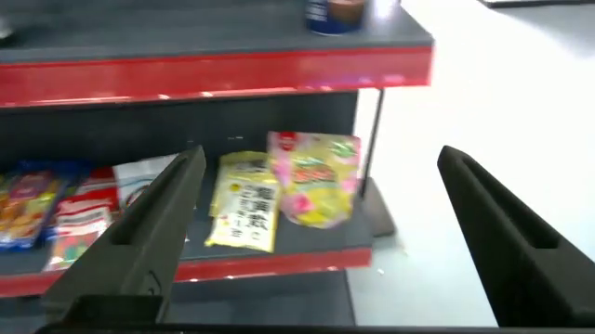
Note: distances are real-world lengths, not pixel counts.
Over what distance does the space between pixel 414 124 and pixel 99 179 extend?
1.504m

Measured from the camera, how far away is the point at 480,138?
1.660 m

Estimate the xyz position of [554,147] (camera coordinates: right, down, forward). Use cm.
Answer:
(138.7, -10.7, 165.7)

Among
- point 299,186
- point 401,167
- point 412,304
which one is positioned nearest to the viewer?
point 299,186

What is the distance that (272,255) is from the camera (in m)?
0.606

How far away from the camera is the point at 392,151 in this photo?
1.569 m

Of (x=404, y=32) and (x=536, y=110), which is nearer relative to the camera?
(x=404, y=32)

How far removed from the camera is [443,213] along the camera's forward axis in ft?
4.338

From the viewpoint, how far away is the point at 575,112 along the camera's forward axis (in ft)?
5.944

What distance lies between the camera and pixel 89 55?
283 mm

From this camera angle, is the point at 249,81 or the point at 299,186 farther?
the point at 299,186

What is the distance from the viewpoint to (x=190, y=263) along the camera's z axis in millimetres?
596

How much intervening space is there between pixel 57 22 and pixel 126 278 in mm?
425

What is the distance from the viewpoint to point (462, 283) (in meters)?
1.123

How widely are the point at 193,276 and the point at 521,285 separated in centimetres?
62.5

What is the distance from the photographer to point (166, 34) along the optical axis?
0.324 metres

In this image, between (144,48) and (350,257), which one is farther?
(350,257)

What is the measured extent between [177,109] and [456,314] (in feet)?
3.585

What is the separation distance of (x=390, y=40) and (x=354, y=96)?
15.66 inches

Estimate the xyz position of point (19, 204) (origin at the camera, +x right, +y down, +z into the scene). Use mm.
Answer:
(-593, 79, 656)

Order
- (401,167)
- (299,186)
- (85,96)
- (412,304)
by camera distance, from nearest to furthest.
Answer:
(85,96) → (299,186) → (412,304) → (401,167)

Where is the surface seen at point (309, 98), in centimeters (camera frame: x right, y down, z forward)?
(2.7, -15.7, 69.9)

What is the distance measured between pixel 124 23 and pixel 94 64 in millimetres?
99
